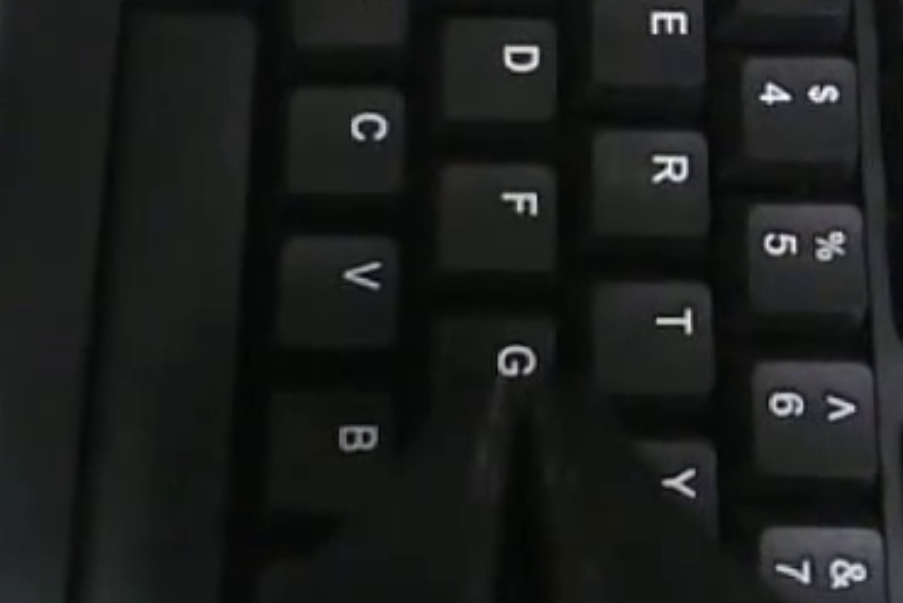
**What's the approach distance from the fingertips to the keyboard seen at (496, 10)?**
5.3 centimeters

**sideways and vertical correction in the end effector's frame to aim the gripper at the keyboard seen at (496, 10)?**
0.2 centimeters to the left; 4.0 centimeters up

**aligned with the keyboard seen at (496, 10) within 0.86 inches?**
nope

